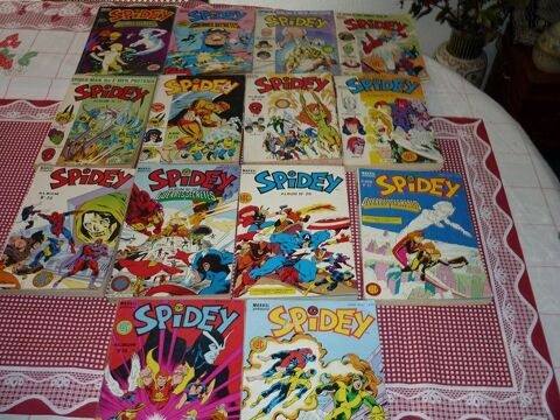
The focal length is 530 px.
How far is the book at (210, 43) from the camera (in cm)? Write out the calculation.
Edge pixels: (170, 40), (253, 40)
True size ≈ 17.8 cm
Size in pixels = 253 - 170 = 83 px
Distance = focal length * true size / size in pixels = 530 * 17.8 / 83 = 113.7 cm
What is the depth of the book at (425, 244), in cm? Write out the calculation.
Edge pixels: (425, 171), (425, 303)
True size ≈ 19.9 cm
Size in pixels = 303 - 171 = 132 px
Distance = focal length * true size / size in pixels = 530 * 19.9 / 132 = 79.9 cm
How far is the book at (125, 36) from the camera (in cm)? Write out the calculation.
Edge pixels: (75, 73), (175, 7)
True size ≈ 25.6 cm
Size in pixels = sqrt((175 - 75)^2 + (73 - 7)^2) = 120 px
Distance = focal length * true size / size in pixels = 530 * 25.6 / 120 = 113.1 cm
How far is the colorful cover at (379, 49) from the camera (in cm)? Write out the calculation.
Edge pixels: (337, 45), (419, 45)
True size ≈ 17.4 cm
Size in pixels = 419 - 337 = 82 px
Distance = focal length * true size / size in pixels = 530 * 17.4 / 82 = 112.5 cm
